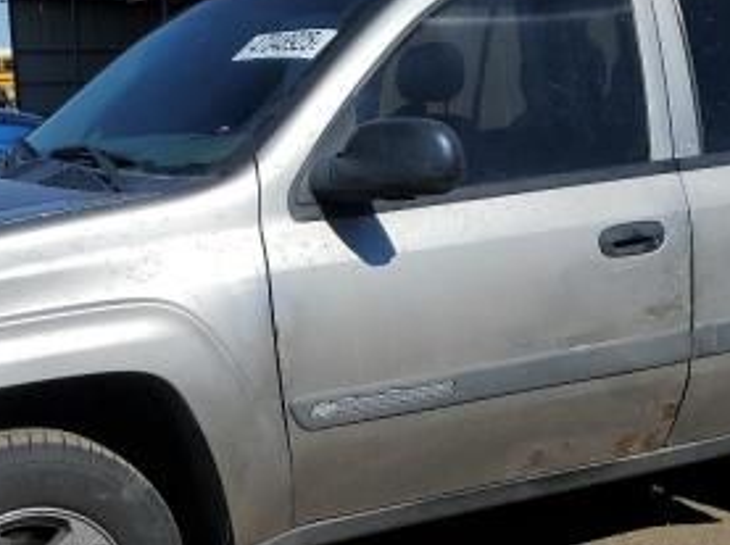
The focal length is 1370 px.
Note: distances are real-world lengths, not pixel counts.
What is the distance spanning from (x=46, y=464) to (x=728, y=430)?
6.85 ft

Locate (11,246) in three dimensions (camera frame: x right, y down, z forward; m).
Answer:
(-0.77, -0.06, 2.96)

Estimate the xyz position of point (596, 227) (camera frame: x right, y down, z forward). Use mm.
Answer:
(605, -114, 3640)

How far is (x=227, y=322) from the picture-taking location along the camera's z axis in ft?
10.3

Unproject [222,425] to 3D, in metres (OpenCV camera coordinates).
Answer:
(-0.33, 0.35, 3.13)

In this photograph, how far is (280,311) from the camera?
3.19 m

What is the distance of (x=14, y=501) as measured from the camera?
2.89 m

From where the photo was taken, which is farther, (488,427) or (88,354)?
(488,427)

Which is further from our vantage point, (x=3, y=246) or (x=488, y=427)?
(x=488, y=427)

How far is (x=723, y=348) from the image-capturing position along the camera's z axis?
389 cm

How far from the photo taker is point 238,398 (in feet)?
10.3

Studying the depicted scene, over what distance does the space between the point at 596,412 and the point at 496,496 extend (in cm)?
35

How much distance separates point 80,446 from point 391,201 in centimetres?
96

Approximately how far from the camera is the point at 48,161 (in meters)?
3.81

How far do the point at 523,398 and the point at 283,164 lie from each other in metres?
0.88

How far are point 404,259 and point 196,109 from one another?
755 millimetres

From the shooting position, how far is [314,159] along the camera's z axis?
10.8 ft

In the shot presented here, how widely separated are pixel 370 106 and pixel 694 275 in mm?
1047

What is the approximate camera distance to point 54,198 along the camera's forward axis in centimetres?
331

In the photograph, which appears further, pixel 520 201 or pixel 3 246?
pixel 520 201

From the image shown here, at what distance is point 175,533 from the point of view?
311cm
